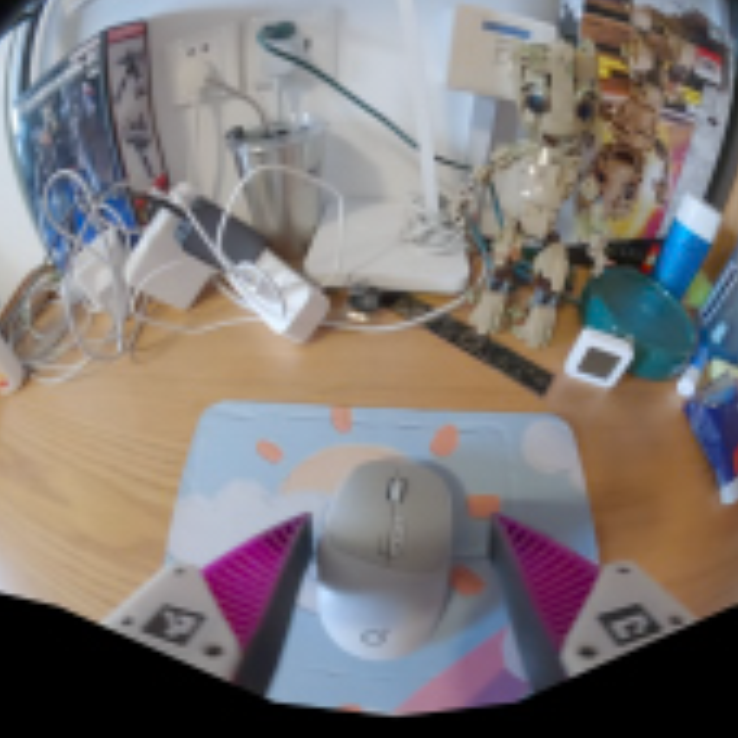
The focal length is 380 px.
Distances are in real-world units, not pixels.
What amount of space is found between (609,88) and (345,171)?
0.29 metres

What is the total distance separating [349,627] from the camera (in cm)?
14.3

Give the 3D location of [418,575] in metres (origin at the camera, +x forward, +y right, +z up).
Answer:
(0.149, 0.021, -0.091)

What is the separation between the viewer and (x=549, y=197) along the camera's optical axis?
25.0 cm

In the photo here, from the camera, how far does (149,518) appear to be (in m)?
0.21

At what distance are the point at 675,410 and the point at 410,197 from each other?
0.35 metres

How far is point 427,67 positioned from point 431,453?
35.1 centimetres

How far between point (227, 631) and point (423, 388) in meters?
0.22

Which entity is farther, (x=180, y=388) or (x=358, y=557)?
(x=180, y=388)

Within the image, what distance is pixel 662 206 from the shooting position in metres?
0.28

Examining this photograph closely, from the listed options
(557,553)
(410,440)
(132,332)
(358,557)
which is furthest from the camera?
(132,332)

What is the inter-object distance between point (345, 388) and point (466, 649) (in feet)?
0.63

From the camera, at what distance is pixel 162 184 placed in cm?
37.0

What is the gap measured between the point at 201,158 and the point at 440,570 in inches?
18.05

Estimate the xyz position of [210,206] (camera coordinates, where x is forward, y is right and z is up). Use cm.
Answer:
(26.4, -12.8, 12.9)

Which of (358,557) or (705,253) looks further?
(705,253)

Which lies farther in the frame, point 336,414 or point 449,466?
point 336,414

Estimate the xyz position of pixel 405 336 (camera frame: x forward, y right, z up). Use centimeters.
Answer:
(30.8, 3.0, 2.7)

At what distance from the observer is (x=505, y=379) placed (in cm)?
27.9

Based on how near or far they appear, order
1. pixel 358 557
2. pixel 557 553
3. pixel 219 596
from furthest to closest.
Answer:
1. pixel 358 557
2. pixel 557 553
3. pixel 219 596

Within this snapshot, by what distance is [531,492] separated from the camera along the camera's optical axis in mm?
217

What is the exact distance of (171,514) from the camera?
214 millimetres

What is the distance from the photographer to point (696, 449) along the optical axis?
0.750 feet
